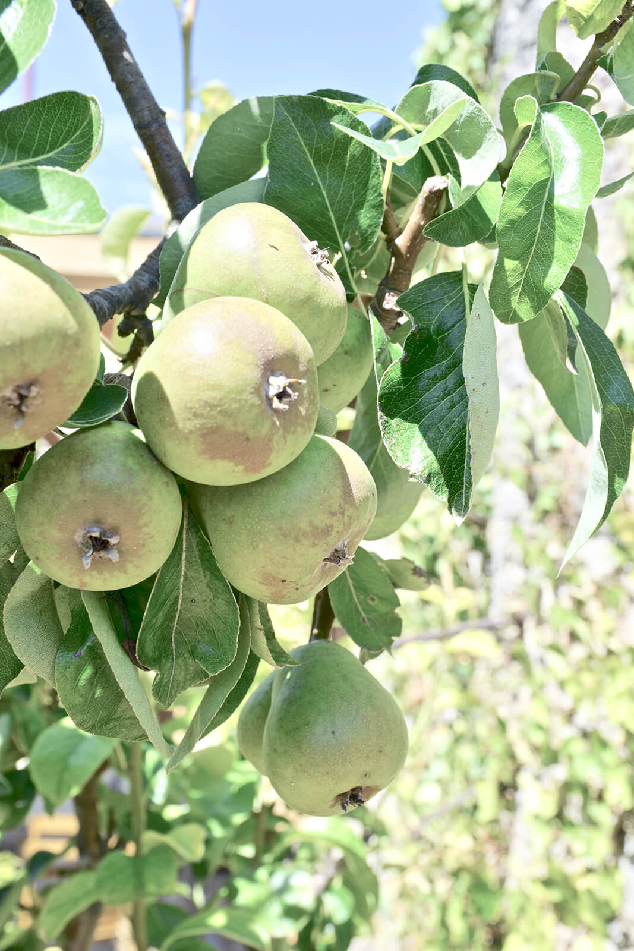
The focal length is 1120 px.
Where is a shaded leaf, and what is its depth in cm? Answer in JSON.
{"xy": [545, 208], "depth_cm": 38.4}
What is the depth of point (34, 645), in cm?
36.9
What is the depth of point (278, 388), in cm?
34.2
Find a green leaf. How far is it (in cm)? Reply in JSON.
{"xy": [443, 389], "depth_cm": 40.0}
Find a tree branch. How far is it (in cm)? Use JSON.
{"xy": [405, 251], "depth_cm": 45.6}
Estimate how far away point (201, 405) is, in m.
0.335
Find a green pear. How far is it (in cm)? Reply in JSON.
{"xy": [227, 392], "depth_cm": 33.6}
